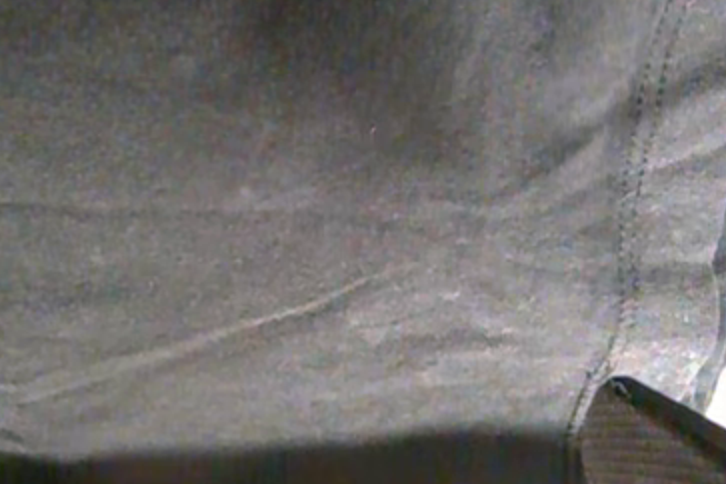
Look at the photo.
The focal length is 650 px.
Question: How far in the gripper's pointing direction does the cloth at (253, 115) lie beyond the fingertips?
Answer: About 4.3 cm, forward only.

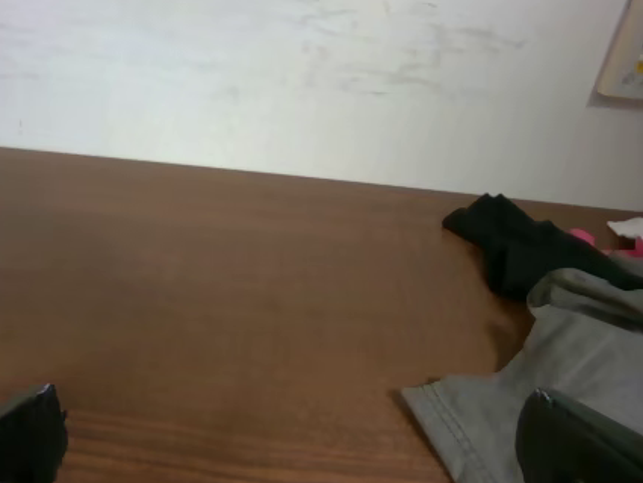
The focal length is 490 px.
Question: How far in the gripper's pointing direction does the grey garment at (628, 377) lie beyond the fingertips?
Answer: About 16.2 cm, forward only.

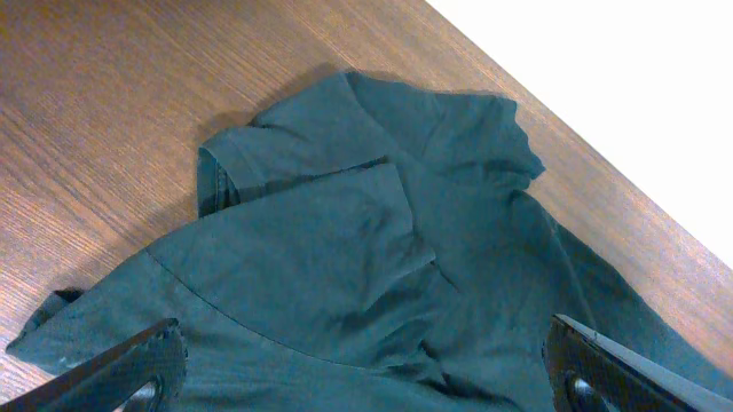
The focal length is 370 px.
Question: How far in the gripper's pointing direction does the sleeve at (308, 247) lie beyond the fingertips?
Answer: About 21.1 cm, forward only.

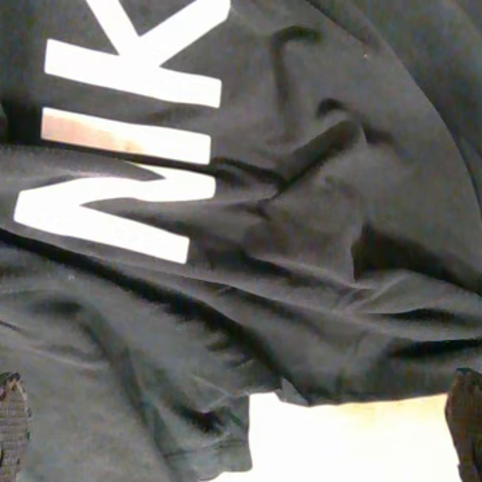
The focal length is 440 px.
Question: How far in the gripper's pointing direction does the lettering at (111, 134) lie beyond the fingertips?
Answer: About 14.7 cm, forward only.

